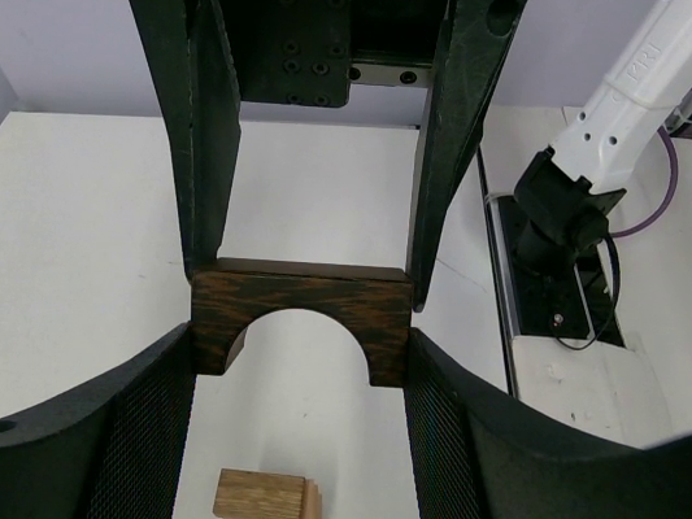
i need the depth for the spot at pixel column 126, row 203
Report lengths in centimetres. About 64.3 cm
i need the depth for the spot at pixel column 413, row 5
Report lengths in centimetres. About 15.5 cm
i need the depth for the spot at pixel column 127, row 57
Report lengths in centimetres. About 71.5 cm
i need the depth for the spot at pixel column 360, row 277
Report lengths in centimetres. About 13.9 cm
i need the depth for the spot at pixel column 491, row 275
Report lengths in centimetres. About 59.1 cm
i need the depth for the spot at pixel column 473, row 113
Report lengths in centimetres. About 13.3 cm
